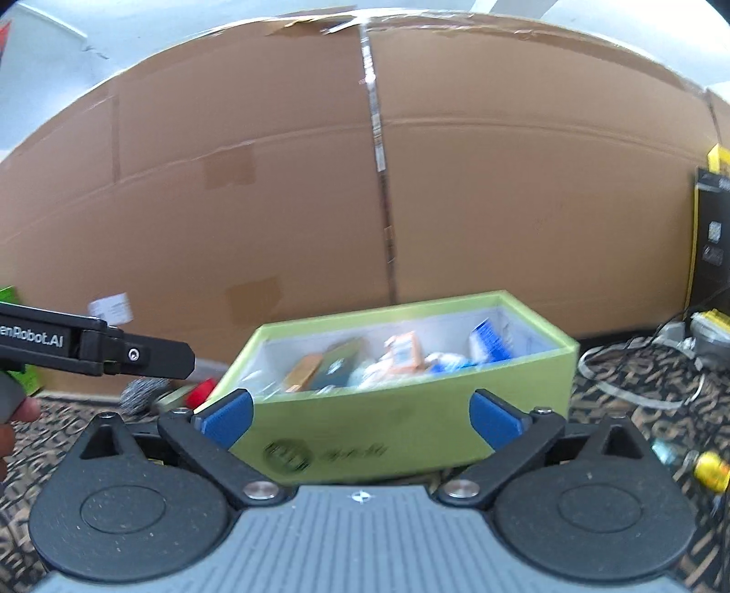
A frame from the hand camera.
1. Check if point <586, 143> is closer to camera than point <410, 565>.
No
2. Check if point <318, 257> is closer to camera than point <547, 403>.
No
3. What's the 3D distance point <163, 318> to point <547, 403> (centimeters)? Number only.
44.0
4. Could you estimate how far point <163, 318> is from the camera (centimeters)? Number only.
39.3
